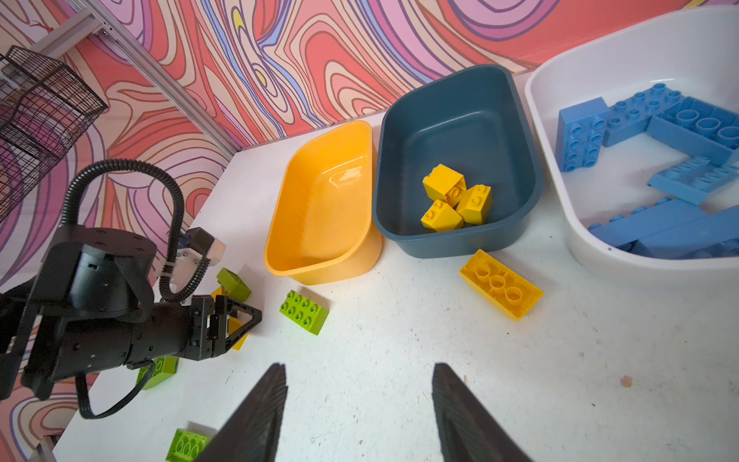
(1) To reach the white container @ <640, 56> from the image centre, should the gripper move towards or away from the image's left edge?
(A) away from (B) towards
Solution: (A) away from
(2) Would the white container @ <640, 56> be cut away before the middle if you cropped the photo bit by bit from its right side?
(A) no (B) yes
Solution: (B) yes
